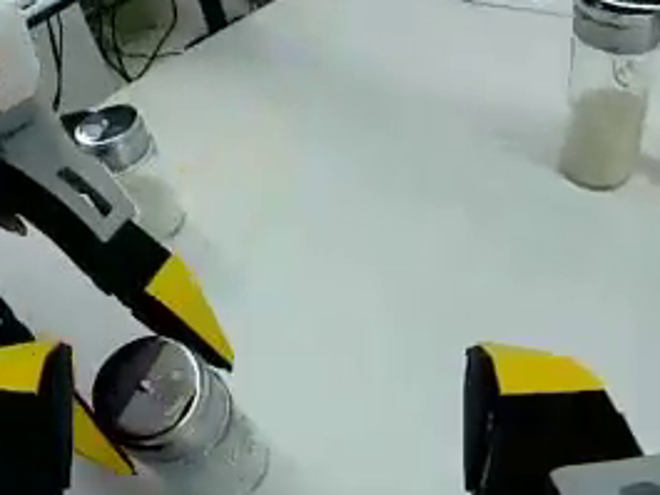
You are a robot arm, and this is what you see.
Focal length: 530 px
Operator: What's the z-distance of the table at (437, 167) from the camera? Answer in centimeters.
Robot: 34.8 centimeters
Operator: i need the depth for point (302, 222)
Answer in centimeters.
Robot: 33.6 centimeters
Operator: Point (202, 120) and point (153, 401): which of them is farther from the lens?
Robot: Point (202, 120)
